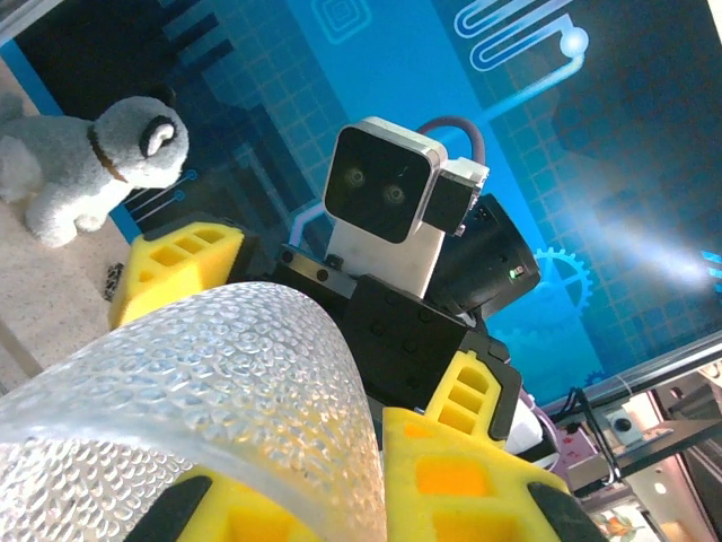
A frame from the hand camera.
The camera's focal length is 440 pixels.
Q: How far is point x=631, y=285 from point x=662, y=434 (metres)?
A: 0.238 m
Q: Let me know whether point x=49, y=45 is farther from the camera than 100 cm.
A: No
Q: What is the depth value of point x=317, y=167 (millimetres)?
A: 722 mm
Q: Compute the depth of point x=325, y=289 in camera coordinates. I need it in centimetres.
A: 20.4 cm
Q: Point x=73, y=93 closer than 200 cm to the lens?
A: Yes
